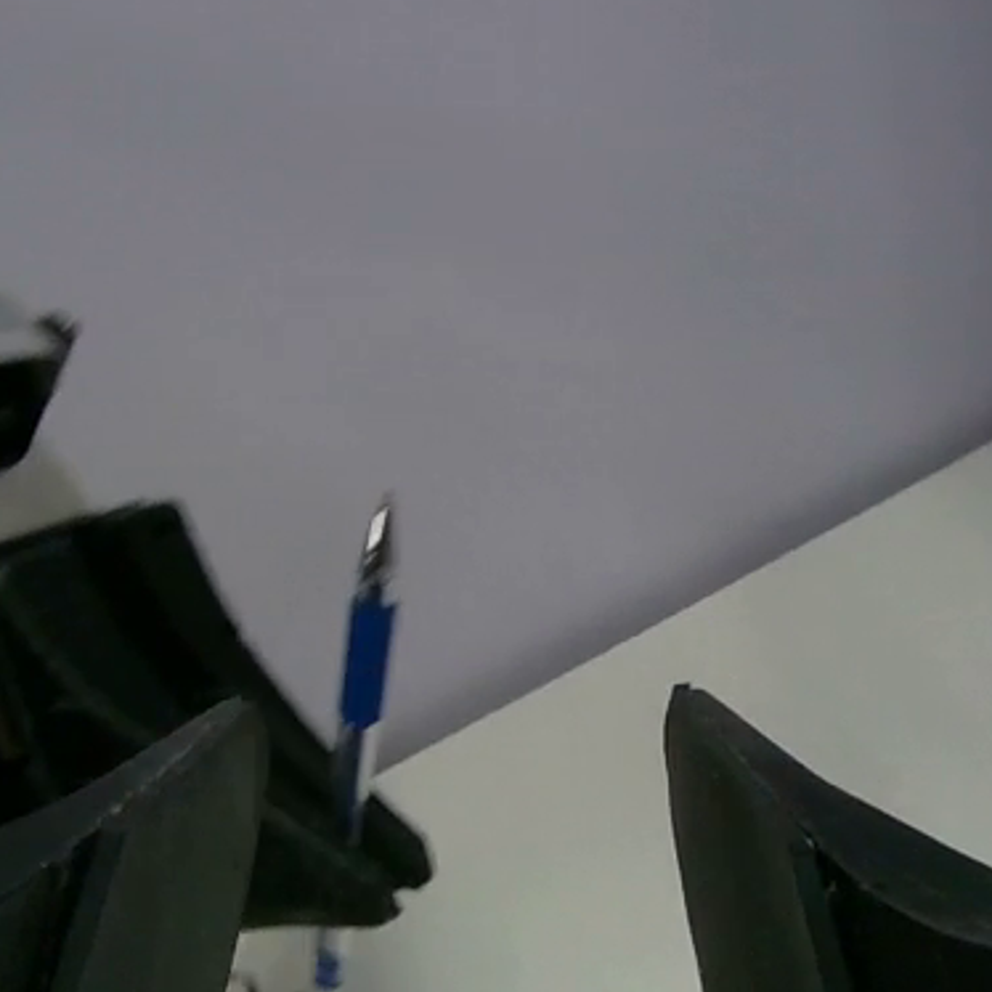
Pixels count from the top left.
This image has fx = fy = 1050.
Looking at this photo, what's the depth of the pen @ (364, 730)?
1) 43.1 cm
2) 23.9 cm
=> 2
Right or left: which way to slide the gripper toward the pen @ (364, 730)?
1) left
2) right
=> 1
